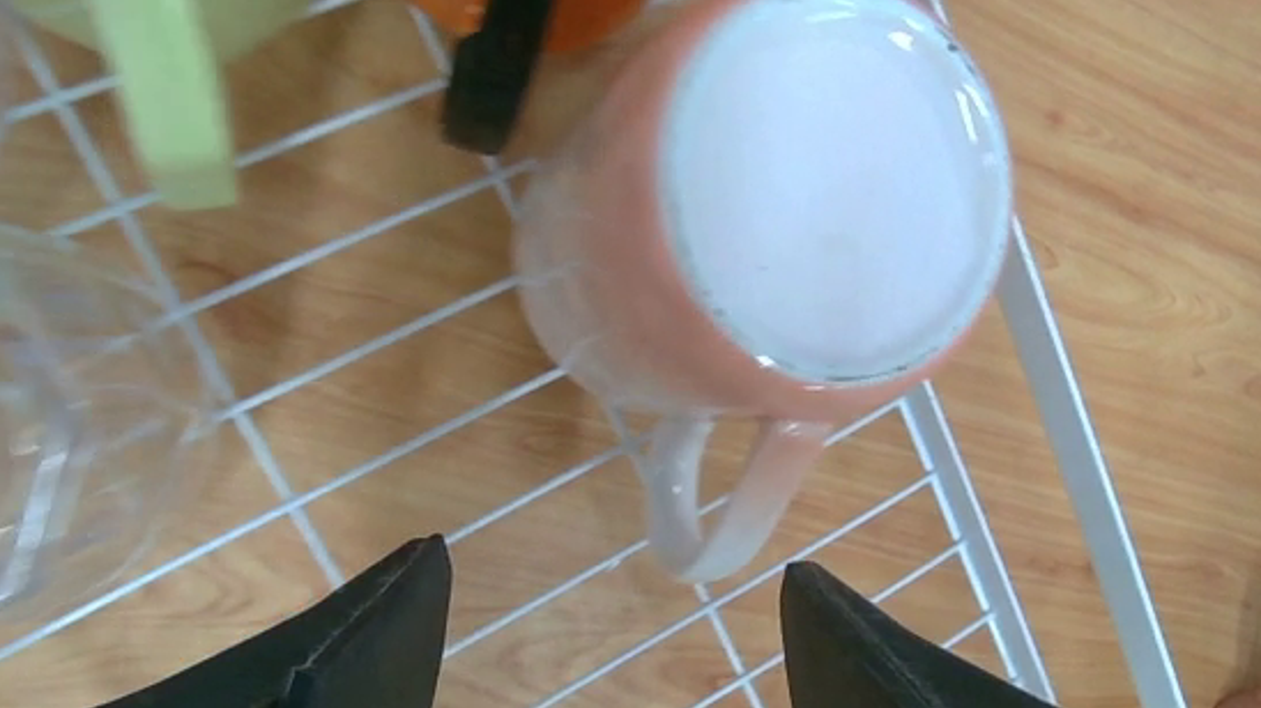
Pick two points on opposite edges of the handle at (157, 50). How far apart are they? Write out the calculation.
Actual size ~ 1.6 cm
Opposite edges: (112, 62), (208, 38)
Apparent size = sqrt((208 - 112)**2 + (62 - 38)**2) = 99 px
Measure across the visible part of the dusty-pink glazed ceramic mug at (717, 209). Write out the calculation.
Actual size ~ 7.7 cm
Opposite edges: (604, 100), (904, 389)
Apparent size = sqrt((904 - 604)**2 + (389 - 100)**2) = 417 px
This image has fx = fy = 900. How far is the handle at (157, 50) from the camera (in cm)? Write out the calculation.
Distance = focal length * actual size / apparent size = 900 * 1.6 / 99 = 14.5 cm
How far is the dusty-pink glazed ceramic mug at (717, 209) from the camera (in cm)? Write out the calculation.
Distance = focal length * actual size / apparent size = 900 * 7.7 / 417 = 16.6 cm
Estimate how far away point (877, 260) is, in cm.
16.2
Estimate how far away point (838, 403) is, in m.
0.17
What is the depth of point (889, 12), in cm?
15.8
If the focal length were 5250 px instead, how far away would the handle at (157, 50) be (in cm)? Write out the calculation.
Distance = focal length * actual size / apparent size = 5250 * 1.6 / 99 = 84.8 cm
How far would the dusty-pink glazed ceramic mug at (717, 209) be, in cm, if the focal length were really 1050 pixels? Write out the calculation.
Distance = focal length * actual size / apparent size = 1050 * 7.7 / 417 = 19.4 cm
